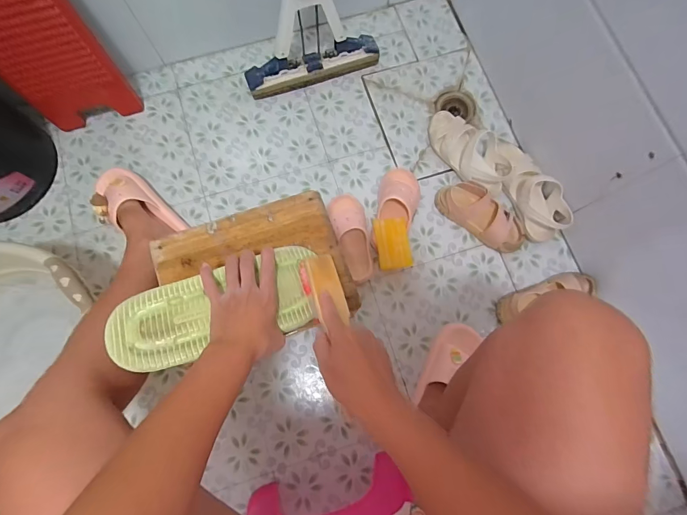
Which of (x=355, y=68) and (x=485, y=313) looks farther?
(x=355, y=68)

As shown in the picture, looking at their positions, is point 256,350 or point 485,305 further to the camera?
point 485,305

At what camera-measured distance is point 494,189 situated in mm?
835

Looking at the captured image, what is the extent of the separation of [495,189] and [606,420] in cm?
63.0

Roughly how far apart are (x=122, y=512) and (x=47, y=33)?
0.832 meters

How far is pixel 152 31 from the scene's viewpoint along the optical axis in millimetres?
824

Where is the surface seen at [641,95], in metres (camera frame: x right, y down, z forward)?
(0.481, -0.261, 0.580)

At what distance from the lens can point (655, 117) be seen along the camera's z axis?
22.23 inches

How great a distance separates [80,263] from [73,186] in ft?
0.603

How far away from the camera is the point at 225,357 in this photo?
34.4cm

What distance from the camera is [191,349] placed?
16.23 inches

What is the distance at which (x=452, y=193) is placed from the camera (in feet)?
2.584

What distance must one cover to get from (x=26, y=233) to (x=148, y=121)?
1.246 ft

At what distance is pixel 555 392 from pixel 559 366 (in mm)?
24

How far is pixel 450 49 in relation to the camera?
95.4cm

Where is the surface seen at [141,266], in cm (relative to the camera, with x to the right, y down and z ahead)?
(-36.3, 1.7, 61.9)

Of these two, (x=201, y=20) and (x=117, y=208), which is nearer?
(x=117, y=208)

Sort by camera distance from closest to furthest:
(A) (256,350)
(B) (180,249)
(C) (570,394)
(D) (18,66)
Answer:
(C) (570,394)
(A) (256,350)
(B) (180,249)
(D) (18,66)

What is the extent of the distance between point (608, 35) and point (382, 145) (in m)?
0.450

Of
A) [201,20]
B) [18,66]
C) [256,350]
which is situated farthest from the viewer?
[201,20]

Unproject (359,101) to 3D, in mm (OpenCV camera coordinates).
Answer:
(39, -394, 892)

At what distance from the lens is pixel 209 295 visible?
0.424m

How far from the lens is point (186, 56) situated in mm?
903
